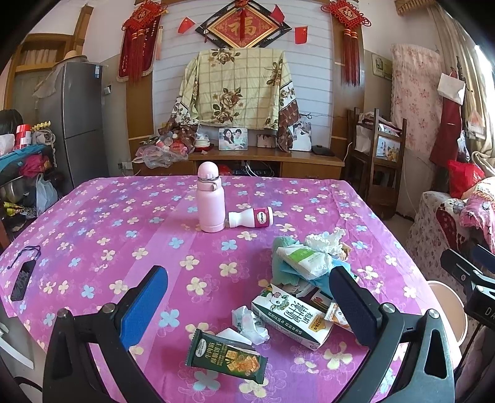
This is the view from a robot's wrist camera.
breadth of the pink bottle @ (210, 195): 6.4 cm
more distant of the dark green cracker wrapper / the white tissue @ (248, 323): the white tissue
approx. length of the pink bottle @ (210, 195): 17.1 cm
